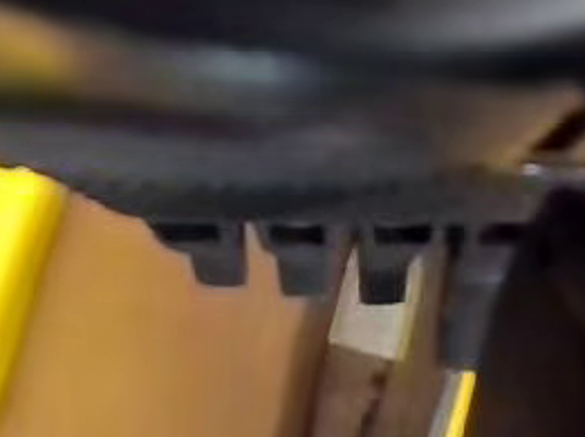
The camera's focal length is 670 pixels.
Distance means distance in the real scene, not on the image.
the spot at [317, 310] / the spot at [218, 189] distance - 0.39 m
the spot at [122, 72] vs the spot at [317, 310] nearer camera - the spot at [122, 72]
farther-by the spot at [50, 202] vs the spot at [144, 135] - 0.52 m
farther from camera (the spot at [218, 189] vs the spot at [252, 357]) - the spot at [252, 357]
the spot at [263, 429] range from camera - 0.44 m
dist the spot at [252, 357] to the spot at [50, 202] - 0.24 m
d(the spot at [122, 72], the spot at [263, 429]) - 0.42 m
